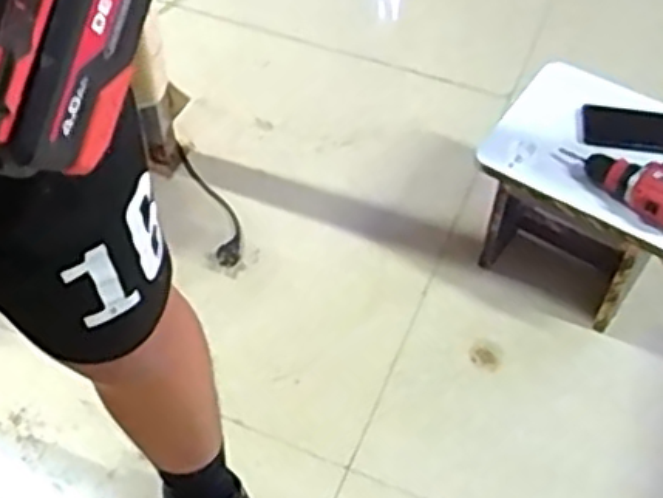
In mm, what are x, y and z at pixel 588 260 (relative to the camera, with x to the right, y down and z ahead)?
(403, 18, 1394)

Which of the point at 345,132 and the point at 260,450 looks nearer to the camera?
the point at 260,450

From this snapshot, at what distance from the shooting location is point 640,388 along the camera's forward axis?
1.27 m

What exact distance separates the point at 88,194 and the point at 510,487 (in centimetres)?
84.2

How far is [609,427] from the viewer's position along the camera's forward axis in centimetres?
122.9

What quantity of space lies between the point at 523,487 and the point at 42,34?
103.7cm

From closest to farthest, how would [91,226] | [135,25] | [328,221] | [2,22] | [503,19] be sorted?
[2,22]
[135,25]
[91,226]
[328,221]
[503,19]

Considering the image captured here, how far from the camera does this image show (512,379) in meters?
1.28

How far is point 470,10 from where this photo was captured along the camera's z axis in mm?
2028

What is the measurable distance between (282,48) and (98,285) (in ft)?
3.94

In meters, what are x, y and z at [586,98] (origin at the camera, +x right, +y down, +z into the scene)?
(0.372, -0.220, 1.287)

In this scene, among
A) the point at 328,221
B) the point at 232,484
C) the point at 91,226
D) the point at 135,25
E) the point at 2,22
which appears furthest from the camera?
the point at 328,221

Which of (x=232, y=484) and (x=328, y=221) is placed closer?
(x=232, y=484)

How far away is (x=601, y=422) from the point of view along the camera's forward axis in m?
1.24

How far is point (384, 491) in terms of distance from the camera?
1185 mm

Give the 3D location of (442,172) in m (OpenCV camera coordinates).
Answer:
(0.192, -0.132, 1.518)

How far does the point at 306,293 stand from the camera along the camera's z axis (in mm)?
1366

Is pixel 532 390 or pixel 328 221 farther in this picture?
pixel 328 221

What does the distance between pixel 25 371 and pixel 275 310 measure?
382 mm

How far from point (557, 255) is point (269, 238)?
0.46 meters

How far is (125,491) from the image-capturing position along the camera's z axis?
117.6 centimetres

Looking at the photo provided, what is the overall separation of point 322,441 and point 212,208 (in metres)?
0.46

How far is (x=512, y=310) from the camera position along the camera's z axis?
1.35m
